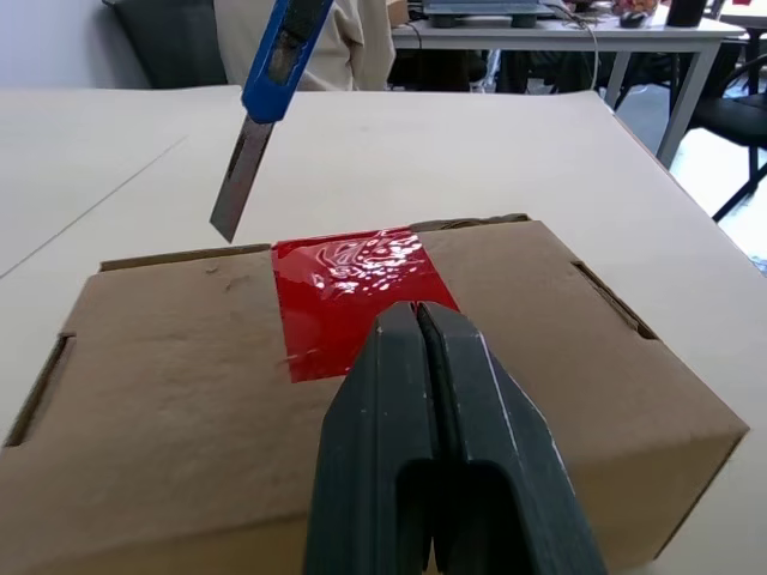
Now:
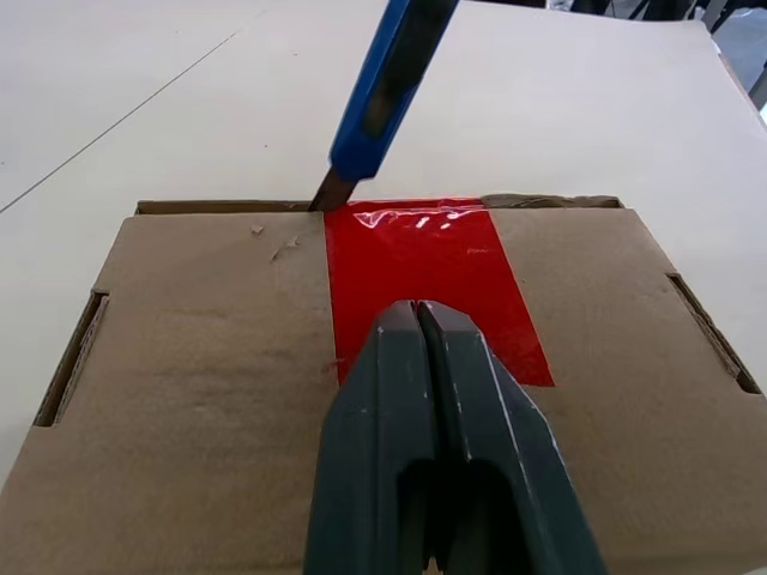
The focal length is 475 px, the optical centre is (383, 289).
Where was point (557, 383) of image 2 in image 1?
hidden
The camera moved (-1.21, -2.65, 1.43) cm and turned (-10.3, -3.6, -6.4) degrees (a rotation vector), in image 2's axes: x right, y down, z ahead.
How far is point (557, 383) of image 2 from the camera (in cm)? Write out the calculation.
Same point in image 1: hidden, so can't triangulate
Depth ≈ 10.5 cm
